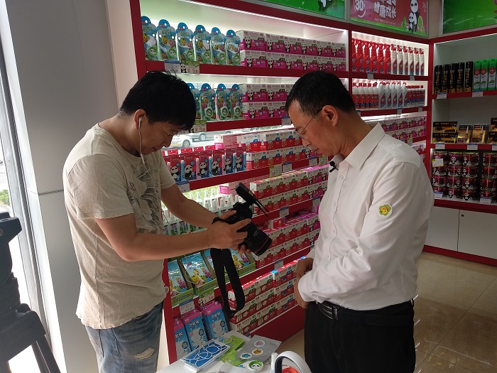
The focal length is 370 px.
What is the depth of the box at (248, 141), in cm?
238.8
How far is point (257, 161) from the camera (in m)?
2.344
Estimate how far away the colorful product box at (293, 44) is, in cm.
247.6
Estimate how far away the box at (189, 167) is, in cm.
203.3
